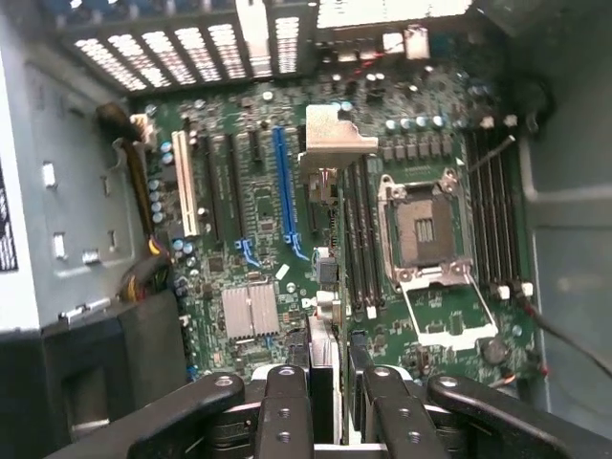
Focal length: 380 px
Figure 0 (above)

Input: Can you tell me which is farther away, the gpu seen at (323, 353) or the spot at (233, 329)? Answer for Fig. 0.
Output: The spot at (233, 329).
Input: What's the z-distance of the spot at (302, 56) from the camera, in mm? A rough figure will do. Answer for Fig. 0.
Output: Approximately 285 mm.
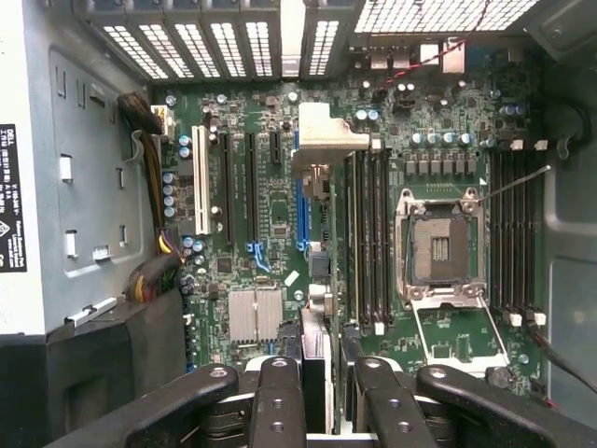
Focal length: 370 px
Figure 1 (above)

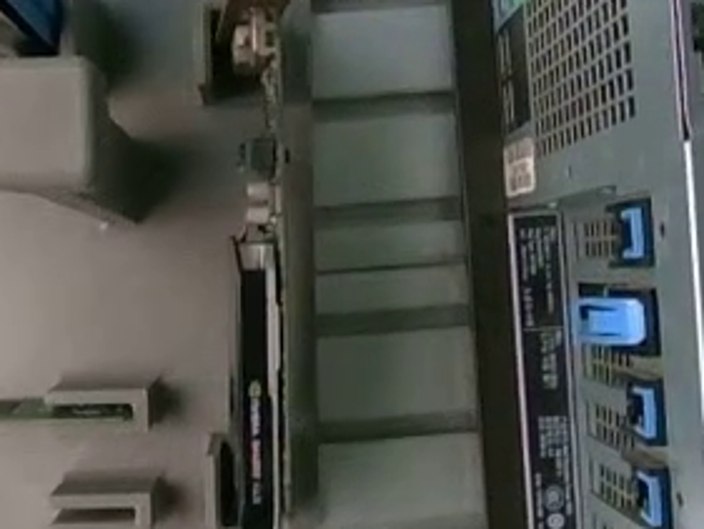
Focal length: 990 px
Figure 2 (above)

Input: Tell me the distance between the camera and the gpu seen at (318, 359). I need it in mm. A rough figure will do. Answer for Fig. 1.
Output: Approximately 124 mm.
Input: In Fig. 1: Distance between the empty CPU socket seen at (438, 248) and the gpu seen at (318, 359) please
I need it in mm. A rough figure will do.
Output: Approximately 218 mm.
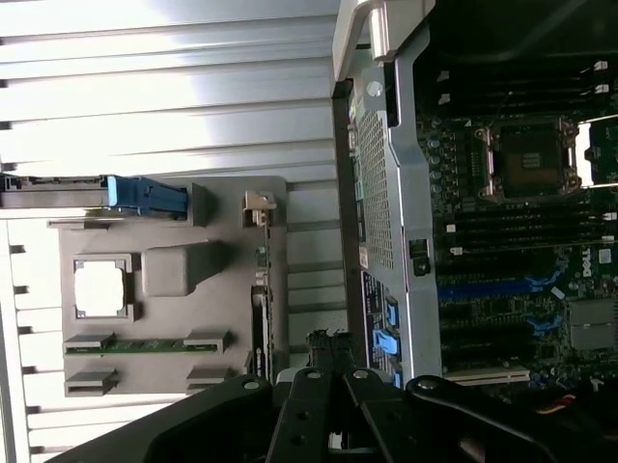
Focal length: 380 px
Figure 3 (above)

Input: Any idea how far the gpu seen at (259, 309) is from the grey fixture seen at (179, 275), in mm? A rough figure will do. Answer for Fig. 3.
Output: Approximately 84 mm.
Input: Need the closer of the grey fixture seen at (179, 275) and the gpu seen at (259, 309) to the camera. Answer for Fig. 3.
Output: The grey fixture.
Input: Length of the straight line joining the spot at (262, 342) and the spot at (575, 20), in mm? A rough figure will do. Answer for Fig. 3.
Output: Approximately 340 mm.
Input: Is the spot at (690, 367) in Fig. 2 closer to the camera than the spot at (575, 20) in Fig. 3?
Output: Yes.
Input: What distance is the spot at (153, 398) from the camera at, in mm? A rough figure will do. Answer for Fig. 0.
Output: Approximately 233 mm.
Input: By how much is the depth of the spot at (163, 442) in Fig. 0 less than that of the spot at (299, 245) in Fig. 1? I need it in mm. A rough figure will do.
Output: 217 mm.
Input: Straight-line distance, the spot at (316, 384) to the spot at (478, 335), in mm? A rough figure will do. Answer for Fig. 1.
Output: Approximately 250 mm.
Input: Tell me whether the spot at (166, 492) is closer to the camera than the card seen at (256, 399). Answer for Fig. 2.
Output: No.
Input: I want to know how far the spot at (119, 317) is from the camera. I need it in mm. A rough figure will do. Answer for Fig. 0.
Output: Approximately 207 mm.
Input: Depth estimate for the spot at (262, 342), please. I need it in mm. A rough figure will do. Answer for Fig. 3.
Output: Approximately 291 mm.
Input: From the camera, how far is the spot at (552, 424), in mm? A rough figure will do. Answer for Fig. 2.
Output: Approximately 355 mm.
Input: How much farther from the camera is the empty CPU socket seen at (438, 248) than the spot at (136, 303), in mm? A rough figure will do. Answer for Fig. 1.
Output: Approximately 81 mm.
